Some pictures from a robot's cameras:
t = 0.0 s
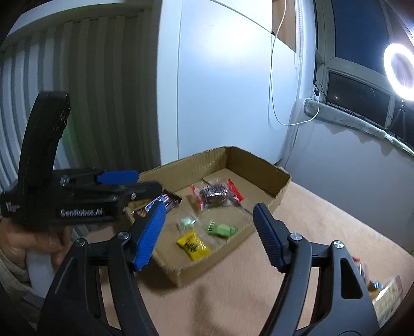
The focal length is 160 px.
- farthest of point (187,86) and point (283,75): Point (283,75).
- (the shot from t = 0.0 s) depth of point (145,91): 0.239 metres.
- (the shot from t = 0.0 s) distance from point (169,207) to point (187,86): 0.204 metres.
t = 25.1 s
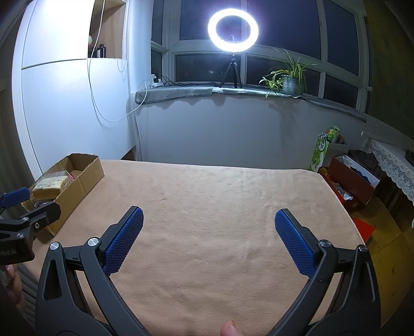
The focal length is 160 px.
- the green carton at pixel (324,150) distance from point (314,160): 0.117 metres.
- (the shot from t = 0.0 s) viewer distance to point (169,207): 0.251 metres.
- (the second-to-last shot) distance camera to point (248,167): 0.339 metres.
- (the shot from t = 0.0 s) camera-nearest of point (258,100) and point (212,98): Point (212,98).
